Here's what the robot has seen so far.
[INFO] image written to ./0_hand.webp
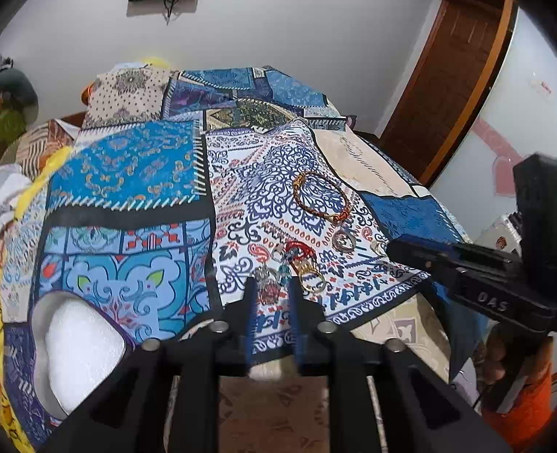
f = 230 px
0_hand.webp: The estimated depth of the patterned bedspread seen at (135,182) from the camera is 226 mm.
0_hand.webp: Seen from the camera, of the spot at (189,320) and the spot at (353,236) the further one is the spot at (353,236).
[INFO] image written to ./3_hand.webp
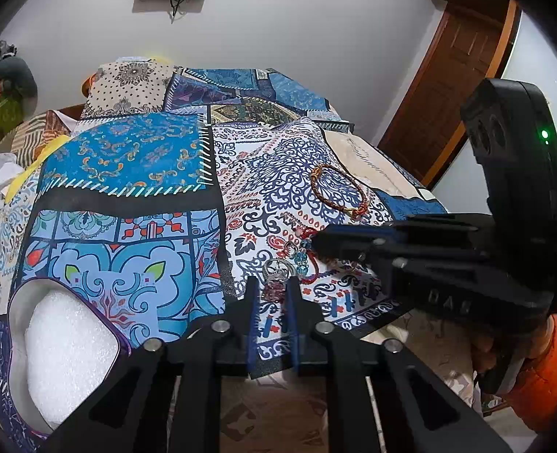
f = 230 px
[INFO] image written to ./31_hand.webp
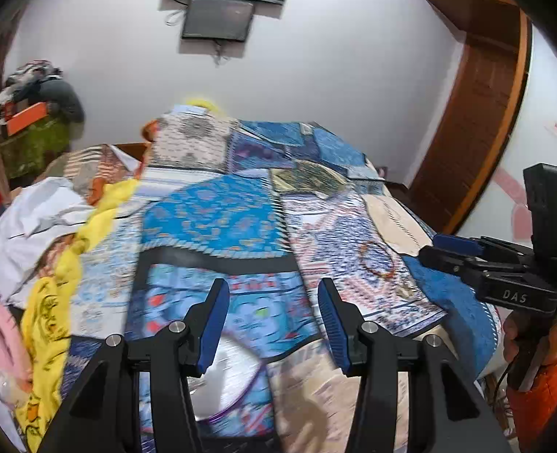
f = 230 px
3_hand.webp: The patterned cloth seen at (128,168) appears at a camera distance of 202 mm.
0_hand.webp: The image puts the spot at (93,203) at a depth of 183 mm.
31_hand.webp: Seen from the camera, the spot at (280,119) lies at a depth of 1469 mm.
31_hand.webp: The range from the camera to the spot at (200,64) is 1065 mm.
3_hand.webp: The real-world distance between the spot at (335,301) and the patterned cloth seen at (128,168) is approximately 241 mm.
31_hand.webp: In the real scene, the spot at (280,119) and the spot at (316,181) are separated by 1113 mm, point to point.
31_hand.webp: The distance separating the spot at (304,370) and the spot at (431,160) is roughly 2334 mm.
